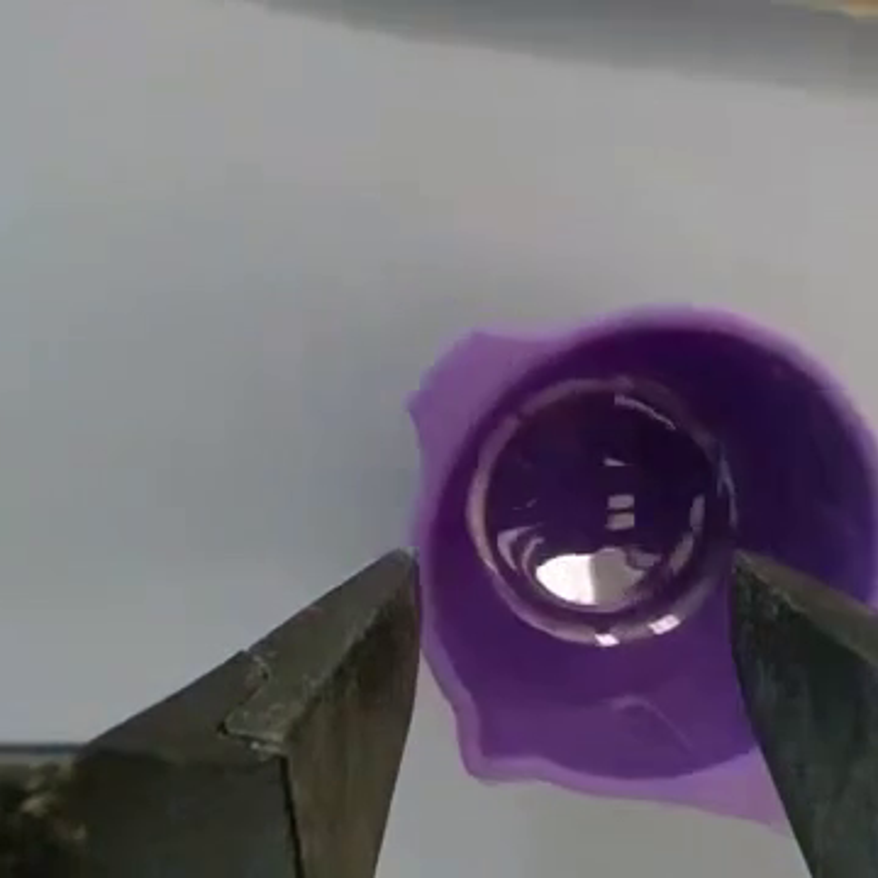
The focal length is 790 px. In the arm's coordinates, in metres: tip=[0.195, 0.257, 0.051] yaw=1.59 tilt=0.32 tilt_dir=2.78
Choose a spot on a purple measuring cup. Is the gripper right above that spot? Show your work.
Purple measuring cup: pixel (657, 523)
Going straight down, the gripper lands at: (528, 533)
Error right in the image ≈ 0.026 m
Error up in the image ≈ 0.002 m
Image right, in the arm's axes = (cos(yaw), sin(yaw)) = (cos(1.59), sin(1.59)) = (-0.019, 1.000)
Image up, in the arm's axes = (-sin(yaw), cos(yaw)) = (-1.000, -0.019)
Move = error right · image right + error up · image up = 0.026 · (-0.019, 1.000) + 0.002 · (-1.000, -0.019) = (-0.002, 0.026) m
Target = tip + move = (0.195, 0.257) + (-0.002, 0.026) = (0.193, 0.283) m
Length of the move = √((-0.002)² + 0.026²) = 0.026 m
Lined up (within 0.02 m)? 0.026 ≥ 0.02, so no
